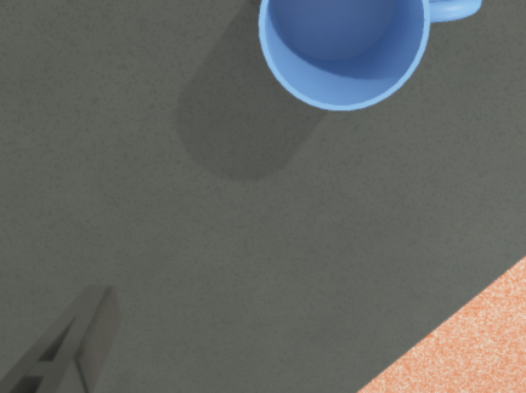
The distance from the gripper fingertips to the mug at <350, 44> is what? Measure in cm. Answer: 29.4
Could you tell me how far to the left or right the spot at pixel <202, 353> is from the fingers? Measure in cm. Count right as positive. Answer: -11.1
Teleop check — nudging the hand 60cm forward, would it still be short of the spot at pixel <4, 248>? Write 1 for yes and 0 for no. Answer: 0
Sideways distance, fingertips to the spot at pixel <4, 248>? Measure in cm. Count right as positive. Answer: -26.5
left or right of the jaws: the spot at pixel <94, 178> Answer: left
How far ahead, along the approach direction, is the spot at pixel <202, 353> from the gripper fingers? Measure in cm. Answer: 28.7
